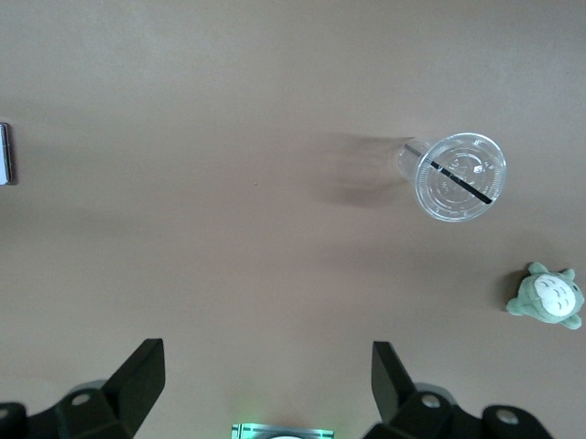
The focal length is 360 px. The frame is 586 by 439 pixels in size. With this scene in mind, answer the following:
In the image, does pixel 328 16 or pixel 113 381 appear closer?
pixel 113 381

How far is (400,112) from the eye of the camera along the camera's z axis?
0.492 m

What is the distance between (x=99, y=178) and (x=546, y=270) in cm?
70.2

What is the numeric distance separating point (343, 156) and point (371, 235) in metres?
0.131

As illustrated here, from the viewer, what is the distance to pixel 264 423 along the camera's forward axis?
2.202 ft

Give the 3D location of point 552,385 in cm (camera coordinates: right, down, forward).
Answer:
(47.9, 30.7, 65.4)

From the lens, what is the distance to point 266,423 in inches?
26.43

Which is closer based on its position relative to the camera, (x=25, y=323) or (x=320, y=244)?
(x=320, y=244)

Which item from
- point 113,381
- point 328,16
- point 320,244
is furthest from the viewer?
point 320,244

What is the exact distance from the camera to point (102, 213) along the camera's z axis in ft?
1.740

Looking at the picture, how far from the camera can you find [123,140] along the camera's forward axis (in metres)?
0.497

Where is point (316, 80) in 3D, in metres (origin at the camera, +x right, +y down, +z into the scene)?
(0.028, -0.189, 0.476)

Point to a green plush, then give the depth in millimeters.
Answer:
[548, 296], 520 millimeters

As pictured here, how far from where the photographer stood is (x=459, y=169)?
0.381m

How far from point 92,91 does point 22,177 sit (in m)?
0.170

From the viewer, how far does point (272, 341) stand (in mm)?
611

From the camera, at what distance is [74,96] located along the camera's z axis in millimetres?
476

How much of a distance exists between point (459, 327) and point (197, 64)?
0.588 meters
